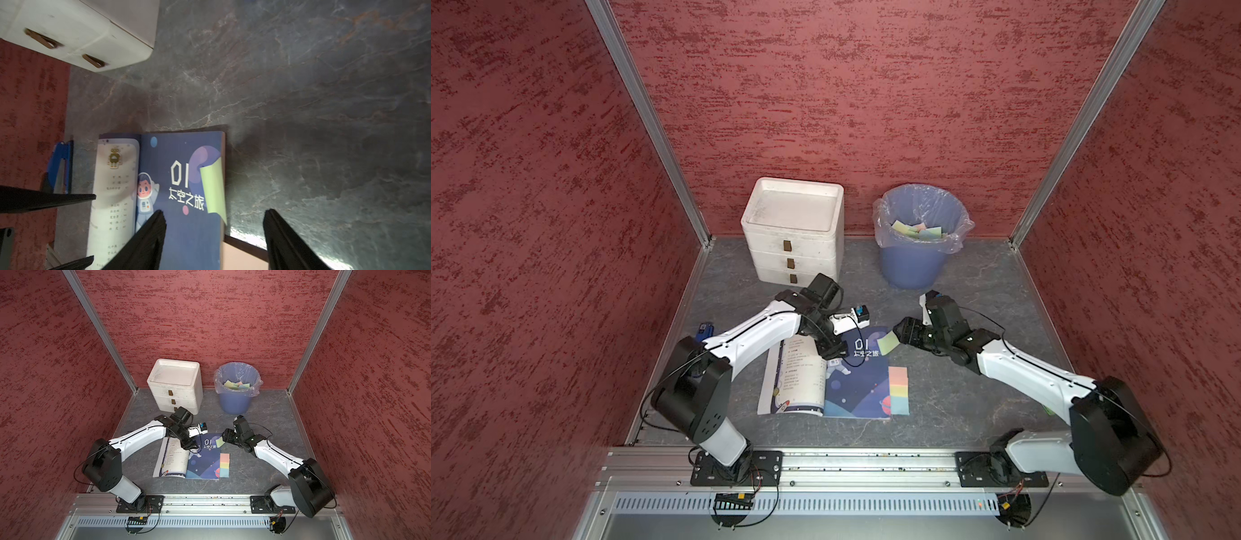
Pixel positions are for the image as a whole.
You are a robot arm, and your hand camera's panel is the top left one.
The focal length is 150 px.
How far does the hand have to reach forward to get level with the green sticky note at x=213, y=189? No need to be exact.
3 in
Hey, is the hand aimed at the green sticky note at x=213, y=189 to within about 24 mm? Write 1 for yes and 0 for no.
0
